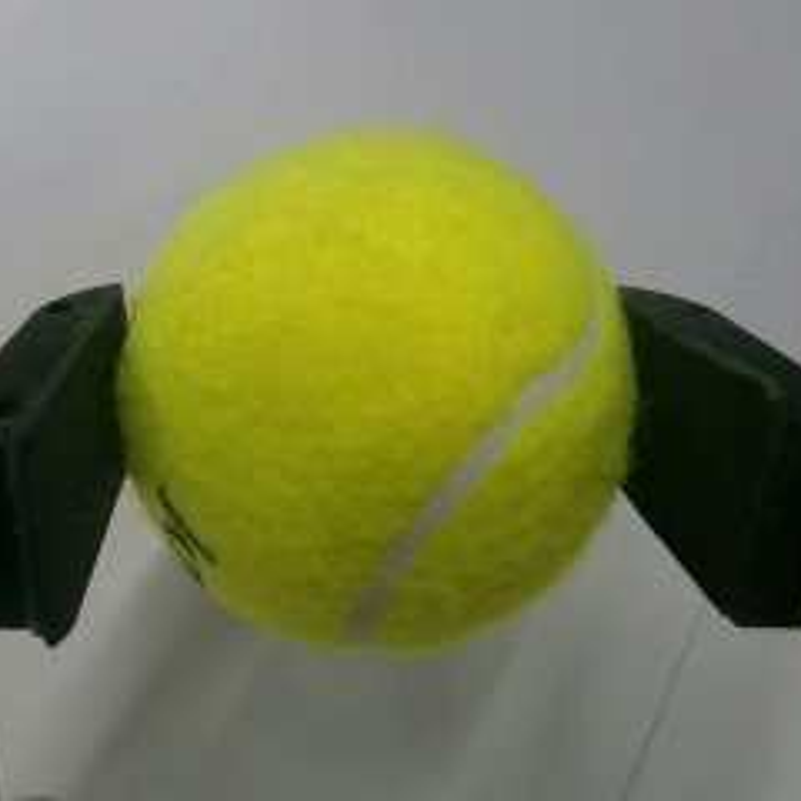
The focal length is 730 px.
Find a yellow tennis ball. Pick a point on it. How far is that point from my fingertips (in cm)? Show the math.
Where the fingertips would meet: pixel (351, 368), depth: about 10.8 cm
Yellow tennis ball: pixel (375, 372), depth: about 8.1 cm
Forward = object depth - fingertip depth = 8.1 - 10.8 = -2.7 cm
Right of the fingertips: about 0.1 cm
Down from the fingertips: about 0.2 cm
Distance = sqrt(forward^2 + right^2 + down^2) = sqrt((-2.7)^2 + 0.1^2 + 0.2^2) = 2.7 cm
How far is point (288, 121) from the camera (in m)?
0.197
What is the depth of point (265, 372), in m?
0.084
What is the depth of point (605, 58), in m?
0.222
